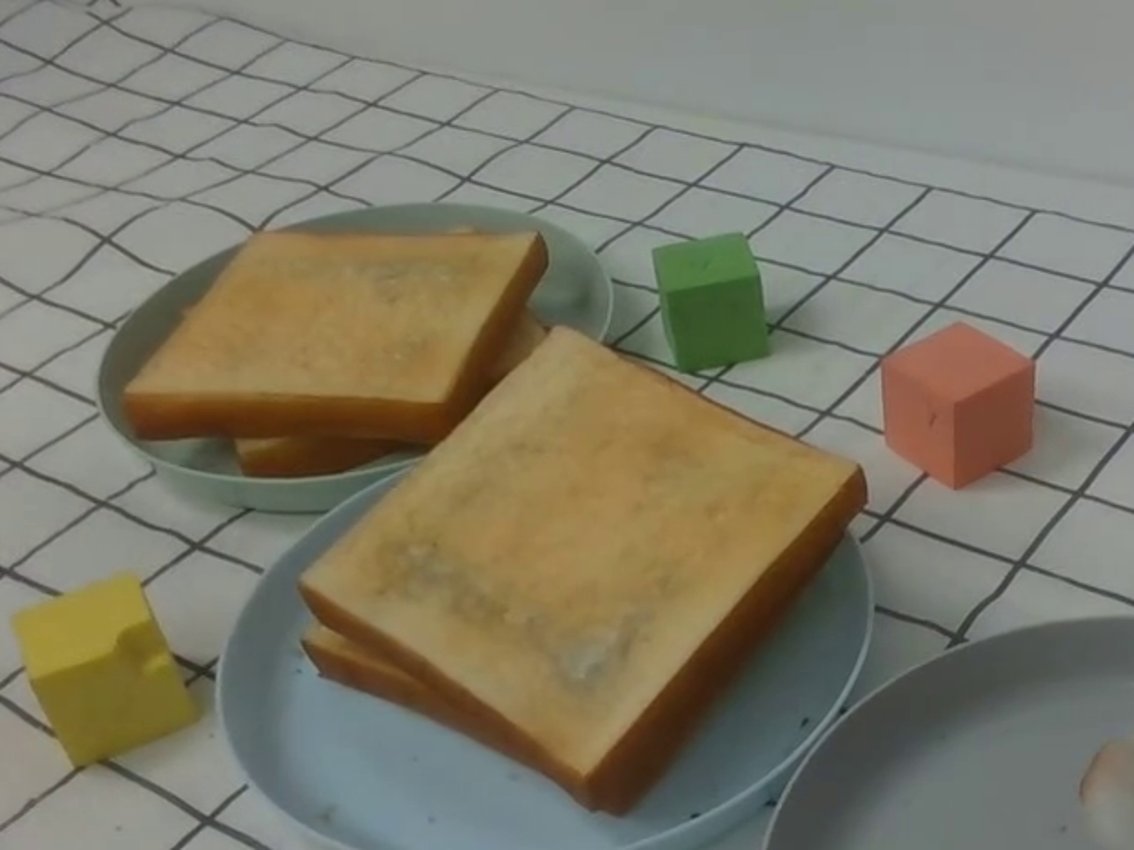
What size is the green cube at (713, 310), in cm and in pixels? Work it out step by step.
Real size ≈ 4.5 cm
Edge pixels: (701, 240), (723, 363)
Size in pixels = sqrt((723 - 701)^2 + (363 - 240)^2) = 125 px
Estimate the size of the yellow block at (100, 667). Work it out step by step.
Real size ≈ 4.8 cm
Edge pixels: (70, 593), (133, 746)
Size in pixels = sqrt((133 - 70)^2 + (746 - 593)^2) = 165 px
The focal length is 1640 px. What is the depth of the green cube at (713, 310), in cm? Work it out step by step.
Depth = focal length * real size / size in pixels = 1640 * 4.5 / 125 = 59.0 cm
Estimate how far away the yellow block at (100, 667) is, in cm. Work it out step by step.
Depth = focal length * real size / size in pixels = 1640 * 4.8 / 165 = 47.7 cm
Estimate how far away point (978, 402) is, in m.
0.518
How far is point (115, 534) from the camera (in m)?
0.561
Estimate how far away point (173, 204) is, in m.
0.759
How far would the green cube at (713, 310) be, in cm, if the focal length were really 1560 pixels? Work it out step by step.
Depth = focal length * real size / size in pixels = 1560 * 4.5 / 125 = 56.2 cm
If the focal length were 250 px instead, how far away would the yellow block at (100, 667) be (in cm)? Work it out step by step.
Depth = focal length * real size / size in pixels = 250 * 4.8 / 165 = 7.3 cm
